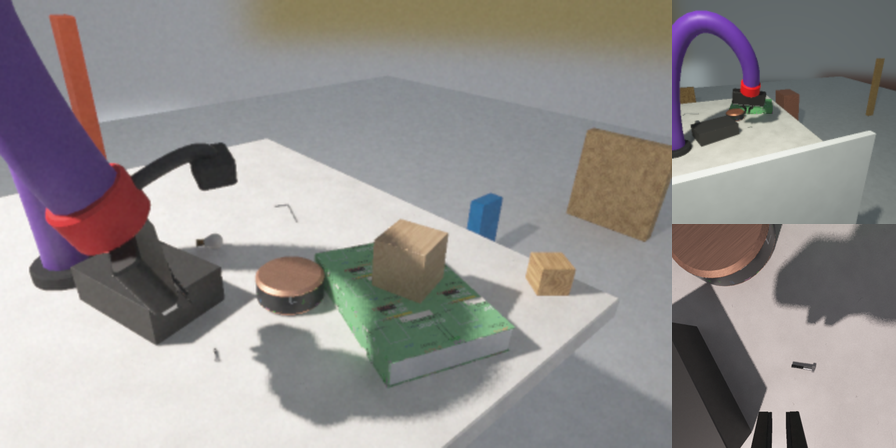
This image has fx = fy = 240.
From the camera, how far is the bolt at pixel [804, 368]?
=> Roughly 0.196 meters
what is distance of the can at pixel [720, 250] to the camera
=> Roughly 0.176 meters
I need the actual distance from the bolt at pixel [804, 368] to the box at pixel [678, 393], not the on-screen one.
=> Roughly 0.095 meters
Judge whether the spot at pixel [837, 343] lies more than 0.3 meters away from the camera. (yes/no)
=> No
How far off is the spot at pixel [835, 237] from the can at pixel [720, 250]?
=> Roughly 0.094 meters
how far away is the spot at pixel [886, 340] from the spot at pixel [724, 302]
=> Roughly 0.137 meters
